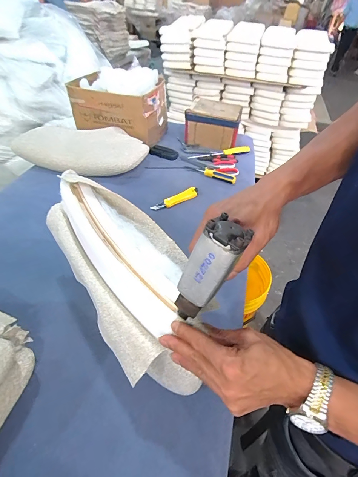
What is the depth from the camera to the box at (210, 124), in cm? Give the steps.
Edge pixels: (185, 122), (240, 122)
Actual size across the view ≈ 23.2 cm
Apparent size = 240 - 185 = 55 px
Focal length ≈ 270 px
Distance from the camera = focal length · actual size / apparent size = 270 · 23.2 / 55 = 113.9 cm
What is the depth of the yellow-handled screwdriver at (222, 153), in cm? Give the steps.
Edge pixels: (188, 158), (250, 148)
Actual size across the view ≈ 25.6 cm
Apparent size = √((250 - 188)² + (158 - 148)²) = 63 px
Distance from the camera = focal length · actual size / apparent size = 270 · 25.6 / 63 = 109.7 cm
